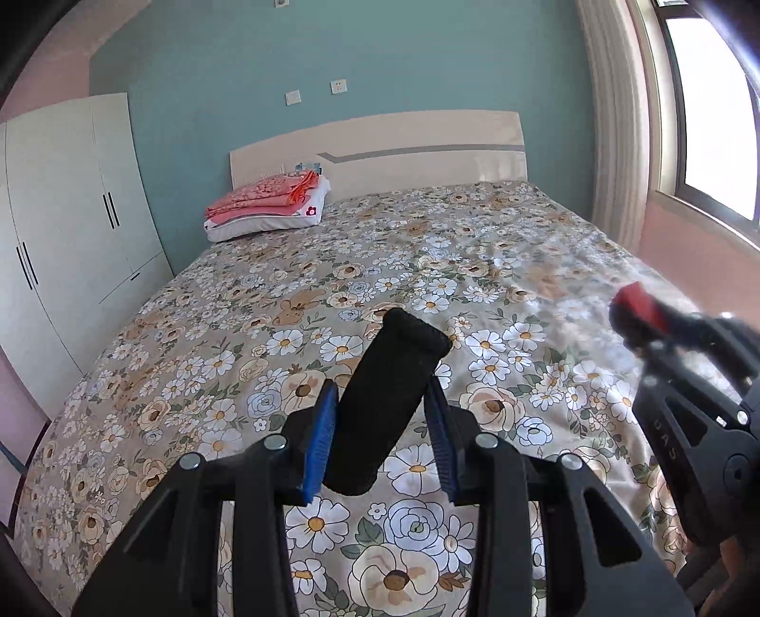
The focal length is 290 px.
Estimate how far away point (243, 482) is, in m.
0.060
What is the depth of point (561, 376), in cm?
38.6
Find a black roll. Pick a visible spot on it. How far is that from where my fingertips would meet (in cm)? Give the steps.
Where the fingertips would meet: pixel (382, 391), depth ≈ 13.1 cm
Black roll: pixel (387, 399), depth ≈ 11.3 cm
Ahead = object depth − fingertip depth = 11.3 − 13.1 = -1.8 cm
Right of the fingertips ≈ 0.2 cm
Down from the fingertips ≈ -0.1 cm
Straight-line distance = √(ahead² + right² + down²) = √((-1.8)² + 0.2² + (-0.1)²) = 1.8 cm
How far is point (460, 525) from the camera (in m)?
0.244
